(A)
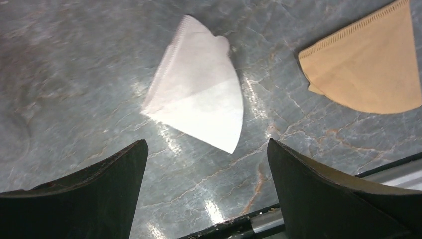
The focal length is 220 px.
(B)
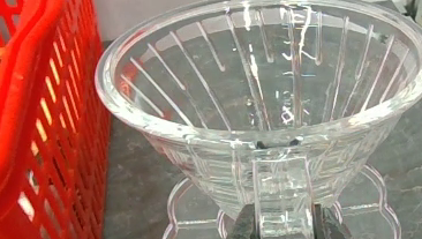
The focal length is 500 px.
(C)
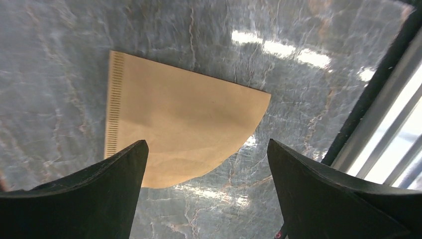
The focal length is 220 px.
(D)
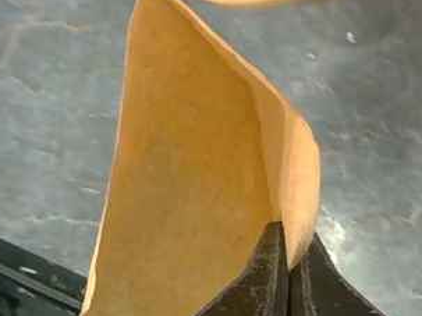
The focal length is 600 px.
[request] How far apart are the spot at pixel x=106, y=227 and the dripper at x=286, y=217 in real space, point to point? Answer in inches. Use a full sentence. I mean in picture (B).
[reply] The Euclidean distance from the spot at pixel x=106, y=227 to the dripper at x=286, y=217 measures 13.5in.
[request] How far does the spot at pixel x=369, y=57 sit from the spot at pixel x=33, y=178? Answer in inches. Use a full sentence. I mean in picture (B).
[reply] The distance separating the spot at pixel x=33, y=178 and the spot at pixel x=369, y=57 is roughly 7.3in.
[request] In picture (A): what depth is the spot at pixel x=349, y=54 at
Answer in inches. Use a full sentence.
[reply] Relative to the camera, the spot at pixel x=349, y=54 sits at a depth of 8.6in.
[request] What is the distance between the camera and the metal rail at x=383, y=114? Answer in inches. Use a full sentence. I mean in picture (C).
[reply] The metal rail at x=383, y=114 has a depth from the camera of 6.8in.
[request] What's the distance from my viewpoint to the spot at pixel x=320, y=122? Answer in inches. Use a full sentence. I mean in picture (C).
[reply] The spot at pixel x=320, y=122 lies at roughly 6.9in from the camera.
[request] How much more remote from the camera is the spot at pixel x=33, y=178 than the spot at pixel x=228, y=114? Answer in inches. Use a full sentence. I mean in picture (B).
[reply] How much farther the spot at pixel x=33, y=178 is than the spot at pixel x=228, y=114 from the camera: 3.0in.
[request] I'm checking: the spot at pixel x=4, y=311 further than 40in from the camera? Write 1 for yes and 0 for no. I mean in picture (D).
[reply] 0
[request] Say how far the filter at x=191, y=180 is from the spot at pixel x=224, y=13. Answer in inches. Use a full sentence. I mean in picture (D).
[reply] From the filter at x=191, y=180 to the spot at pixel x=224, y=13 it is 11.0in.
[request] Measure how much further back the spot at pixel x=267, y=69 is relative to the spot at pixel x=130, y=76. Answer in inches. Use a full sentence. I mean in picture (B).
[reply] The spot at pixel x=267, y=69 sits deeper in the scene than the spot at pixel x=130, y=76, by 1.0in.
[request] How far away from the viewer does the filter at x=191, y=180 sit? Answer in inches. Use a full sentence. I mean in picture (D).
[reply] The camera's distance to the filter at x=191, y=180 comes out to 6.2in.
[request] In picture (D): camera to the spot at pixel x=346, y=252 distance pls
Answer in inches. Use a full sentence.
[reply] The picture puts the spot at pixel x=346, y=252 at a depth of 14.3in.
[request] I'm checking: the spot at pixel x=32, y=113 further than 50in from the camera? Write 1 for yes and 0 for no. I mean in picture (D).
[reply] 0
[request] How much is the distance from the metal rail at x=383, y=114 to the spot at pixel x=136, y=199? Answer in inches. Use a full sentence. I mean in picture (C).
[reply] The metal rail at x=383, y=114 and the spot at pixel x=136, y=199 sit about 7.8in from each other.
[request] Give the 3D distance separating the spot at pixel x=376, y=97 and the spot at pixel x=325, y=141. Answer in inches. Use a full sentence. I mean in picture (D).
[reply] The distance separating the spot at pixel x=376, y=97 and the spot at pixel x=325, y=141 is roughly 1.7in.
